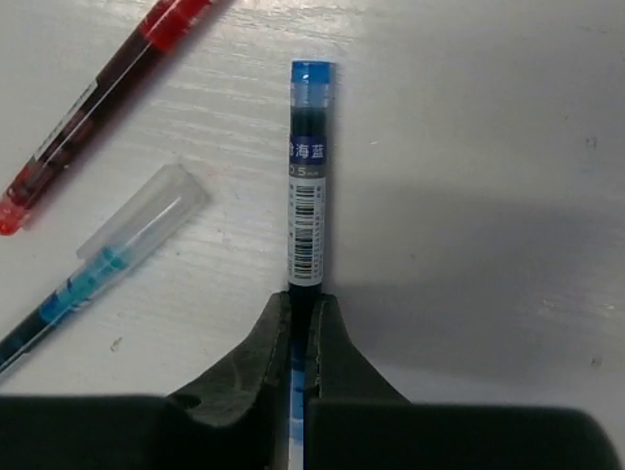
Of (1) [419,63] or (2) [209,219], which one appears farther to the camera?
(2) [209,219]

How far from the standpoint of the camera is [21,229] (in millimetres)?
157

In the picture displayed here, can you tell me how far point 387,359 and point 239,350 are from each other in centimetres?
6.3

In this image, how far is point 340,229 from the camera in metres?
0.139

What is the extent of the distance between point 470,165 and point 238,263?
0.069m

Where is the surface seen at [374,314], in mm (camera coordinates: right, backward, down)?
(18, -146, 23)

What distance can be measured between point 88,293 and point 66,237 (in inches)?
0.72

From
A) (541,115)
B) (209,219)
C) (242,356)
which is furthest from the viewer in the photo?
(209,219)

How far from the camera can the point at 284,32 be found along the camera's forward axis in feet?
0.410

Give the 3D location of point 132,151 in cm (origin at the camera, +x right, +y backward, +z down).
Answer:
(-4.9, -14.2, -2.3)

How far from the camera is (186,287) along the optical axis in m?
0.154

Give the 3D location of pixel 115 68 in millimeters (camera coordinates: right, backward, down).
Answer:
(-50, -131, -42)

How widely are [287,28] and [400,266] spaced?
68 mm

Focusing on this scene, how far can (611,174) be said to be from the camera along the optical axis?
4.82 inches

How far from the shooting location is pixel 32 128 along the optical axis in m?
0.145

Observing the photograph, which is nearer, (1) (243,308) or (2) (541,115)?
(2) (541,115)

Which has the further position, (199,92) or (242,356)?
(199,92)

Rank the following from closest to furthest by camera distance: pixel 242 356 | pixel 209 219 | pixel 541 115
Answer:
pixel 242 356
pixel 541 115
pixel 209 219

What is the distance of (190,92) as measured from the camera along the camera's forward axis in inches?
5.27

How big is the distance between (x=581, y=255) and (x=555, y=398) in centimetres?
4.4

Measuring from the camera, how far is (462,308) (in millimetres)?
141

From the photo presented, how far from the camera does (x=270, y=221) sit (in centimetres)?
14.2

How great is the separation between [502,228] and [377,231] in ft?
0.106
